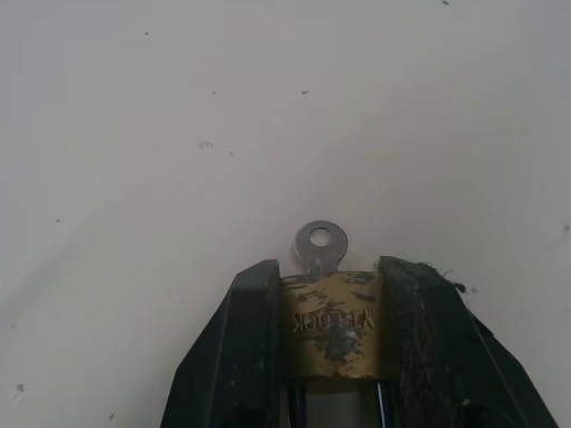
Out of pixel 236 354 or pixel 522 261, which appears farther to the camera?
pixel 522 261

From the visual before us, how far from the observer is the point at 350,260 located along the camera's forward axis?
0.109 meters

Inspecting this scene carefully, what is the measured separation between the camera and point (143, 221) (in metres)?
0.121

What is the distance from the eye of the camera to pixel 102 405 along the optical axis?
9.4cm

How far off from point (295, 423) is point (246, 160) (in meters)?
0.075

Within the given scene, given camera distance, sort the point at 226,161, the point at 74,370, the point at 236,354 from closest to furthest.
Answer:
1. the point at 236,354
2. the point at 74,370
3. the point at 226,161

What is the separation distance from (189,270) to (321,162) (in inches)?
1.89

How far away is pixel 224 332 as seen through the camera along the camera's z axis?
0.069 m

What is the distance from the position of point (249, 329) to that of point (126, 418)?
4.5cm

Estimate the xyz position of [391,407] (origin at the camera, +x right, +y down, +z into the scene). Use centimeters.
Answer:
(2.1, 3.8, 8.3)

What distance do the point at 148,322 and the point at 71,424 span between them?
0.026m

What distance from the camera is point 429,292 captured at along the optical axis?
0.240 ft

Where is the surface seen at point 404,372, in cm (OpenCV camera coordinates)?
(2.1, 2.8, 7.5)

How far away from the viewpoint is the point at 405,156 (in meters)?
0.124

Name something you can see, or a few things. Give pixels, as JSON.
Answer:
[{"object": "tabletop", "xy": [106, 134]}]

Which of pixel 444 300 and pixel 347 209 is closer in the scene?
pixel 444 300

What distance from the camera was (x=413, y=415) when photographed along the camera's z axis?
0.229 ft

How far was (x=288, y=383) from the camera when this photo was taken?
84 mm
